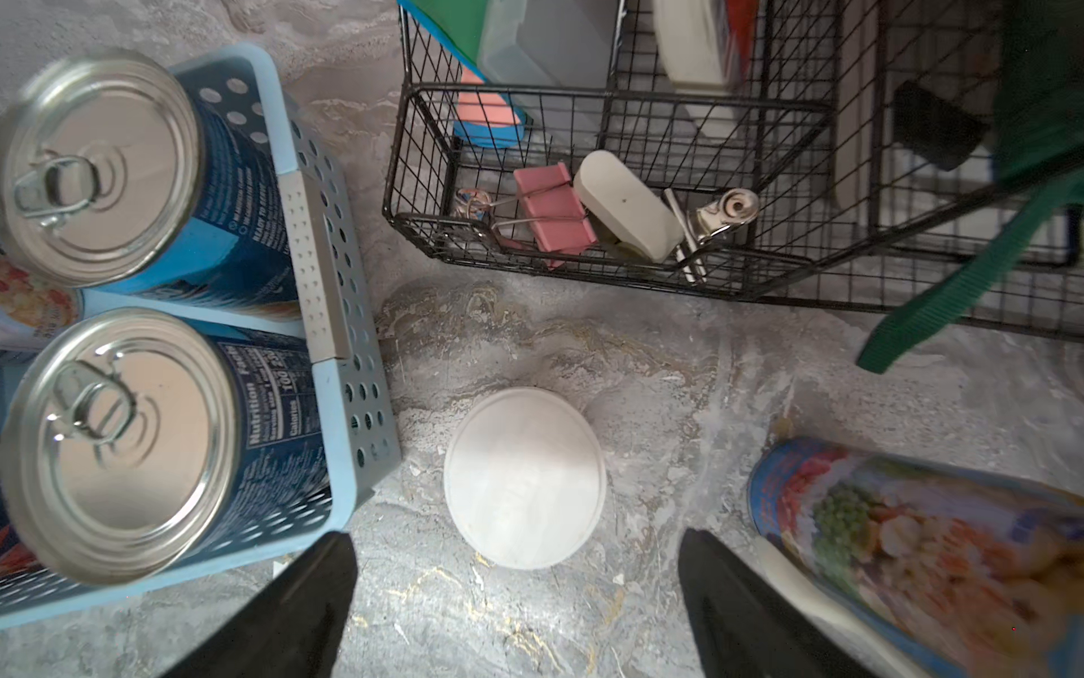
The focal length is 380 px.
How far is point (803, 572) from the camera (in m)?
0.17
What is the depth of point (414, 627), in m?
0.22
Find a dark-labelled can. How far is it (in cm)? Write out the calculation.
Pixel: (160, 441)
Opposite edges: (119, 309), (192, 549)
Size in pixels = sqrt((192 - 119)^2 + (549 - 309)^2) = 251 px
True size: about 8.5 cm
Distance from the camera = focal length * true size / size in pixels = 380 * 8.5 / 251 = 12.9 cm
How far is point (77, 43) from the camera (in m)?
0.30
